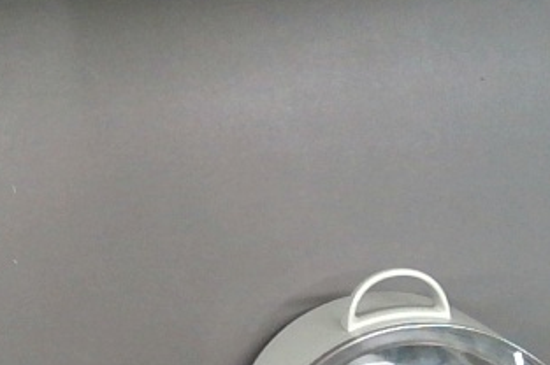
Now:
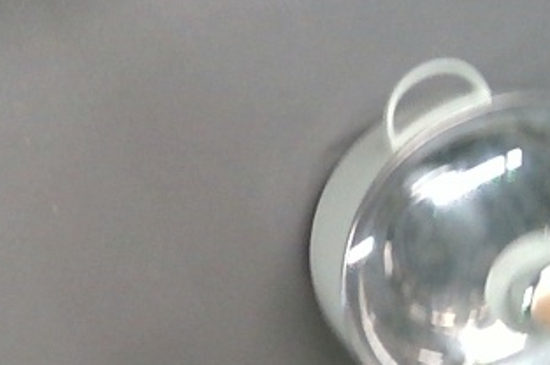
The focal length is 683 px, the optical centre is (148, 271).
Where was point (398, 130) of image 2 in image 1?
[358, 315]
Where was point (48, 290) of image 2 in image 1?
out of view
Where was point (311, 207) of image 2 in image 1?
[255, 350]
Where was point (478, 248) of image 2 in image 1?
out of view
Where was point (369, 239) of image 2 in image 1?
out of view
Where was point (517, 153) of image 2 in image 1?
out of view
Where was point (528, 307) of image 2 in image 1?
out of view
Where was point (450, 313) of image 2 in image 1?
out of view
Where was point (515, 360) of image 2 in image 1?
out of view
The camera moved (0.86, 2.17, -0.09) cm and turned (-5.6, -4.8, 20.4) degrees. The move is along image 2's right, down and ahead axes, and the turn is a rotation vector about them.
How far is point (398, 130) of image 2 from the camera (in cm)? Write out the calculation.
Same point in image 1: (358, 315)
Lens distortion: small
Without the rotation = (358, 315) rotated by (5.6, 4.8, -20.4) degrees = (413, 161)
Shift in y = 161 − 130 = 31 px
Pixels from centre = 161 − 271 = -110 px
Depth = (focal length × move down − pixels from centre × move ahead) ÷ shift = (683 × 2.17 − (-110) × (-0.09)) ÷ 31 = (1482.11 − 9.9) ÷ 31 = 1472.21 ÷ 31 = 47.5 cm
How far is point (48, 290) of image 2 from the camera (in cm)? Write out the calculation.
Same point in image 1: out of view, so can't triangulate
Depth ≈ 61.4 cm
